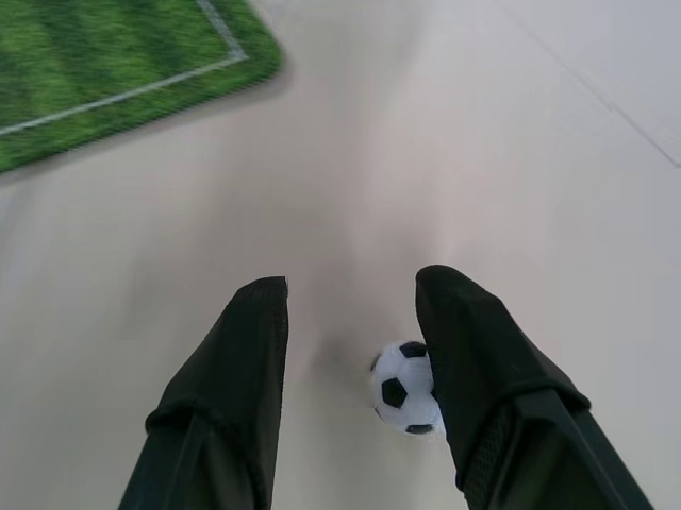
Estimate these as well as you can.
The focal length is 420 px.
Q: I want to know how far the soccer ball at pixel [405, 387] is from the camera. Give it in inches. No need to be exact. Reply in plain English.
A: I'd estimate 3 inches.
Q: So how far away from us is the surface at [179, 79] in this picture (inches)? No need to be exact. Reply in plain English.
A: Somewhere near 6 inches.
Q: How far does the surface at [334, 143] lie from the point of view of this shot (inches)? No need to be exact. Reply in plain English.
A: 6 inches or so.
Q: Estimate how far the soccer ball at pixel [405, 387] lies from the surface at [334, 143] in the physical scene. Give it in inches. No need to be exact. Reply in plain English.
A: It's about 4 inches.
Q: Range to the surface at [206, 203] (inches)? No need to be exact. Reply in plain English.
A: The surface at [206, 203] sits about 5 inches away.
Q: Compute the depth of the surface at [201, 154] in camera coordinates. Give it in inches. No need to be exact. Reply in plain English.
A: That's 5 inches.
